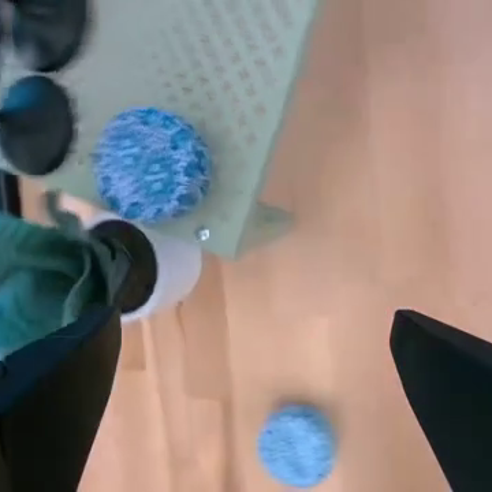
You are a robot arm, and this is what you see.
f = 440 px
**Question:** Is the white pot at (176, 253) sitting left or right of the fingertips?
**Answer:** left

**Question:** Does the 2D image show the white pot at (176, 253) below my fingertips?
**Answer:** no

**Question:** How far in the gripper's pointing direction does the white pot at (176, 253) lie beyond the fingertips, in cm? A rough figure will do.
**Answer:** 26

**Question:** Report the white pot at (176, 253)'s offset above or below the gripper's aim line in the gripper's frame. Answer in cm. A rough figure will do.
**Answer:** 8 down

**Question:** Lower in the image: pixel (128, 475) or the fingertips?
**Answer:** pixel (128, 475)

